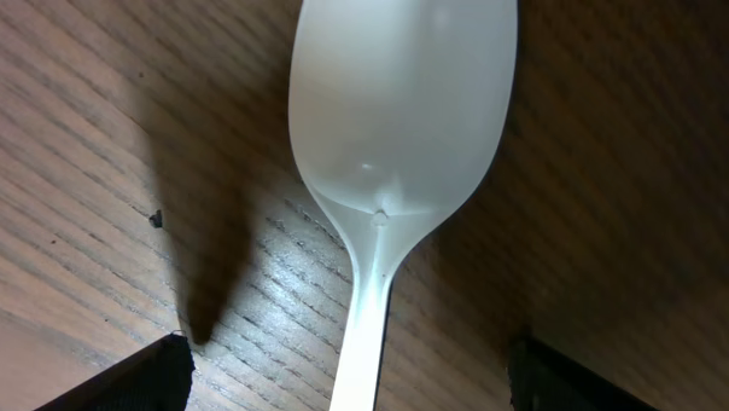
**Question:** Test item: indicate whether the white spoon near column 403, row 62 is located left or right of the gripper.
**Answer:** Right

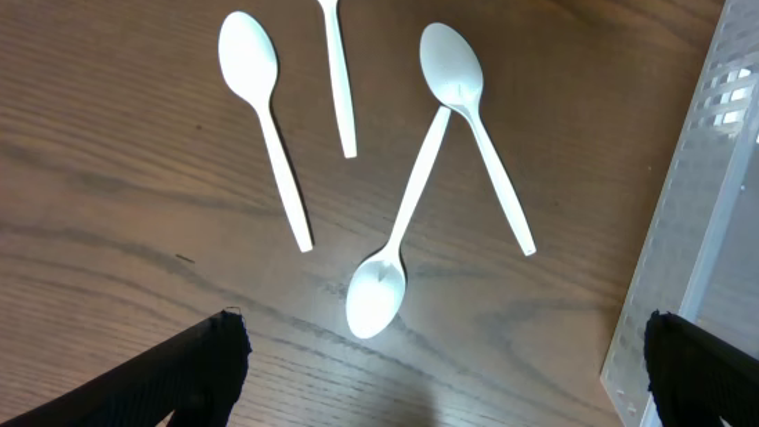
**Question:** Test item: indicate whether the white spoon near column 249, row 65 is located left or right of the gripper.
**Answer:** Left

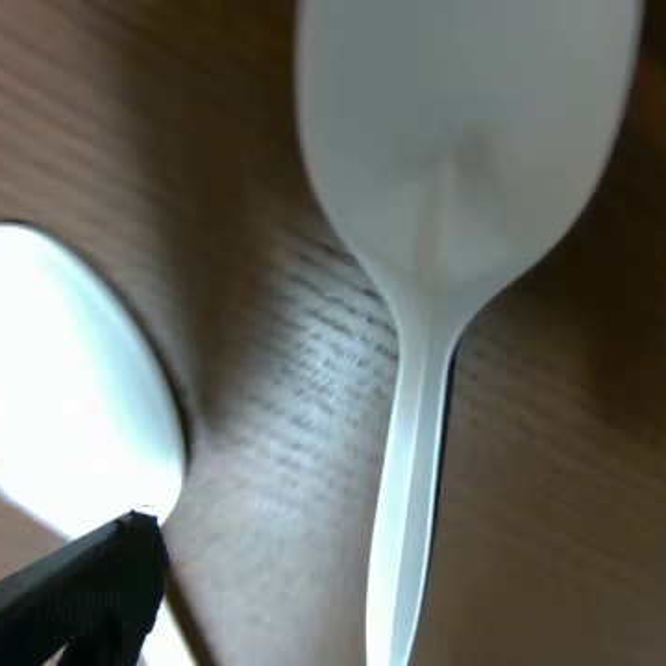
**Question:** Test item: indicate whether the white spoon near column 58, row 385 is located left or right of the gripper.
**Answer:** Left

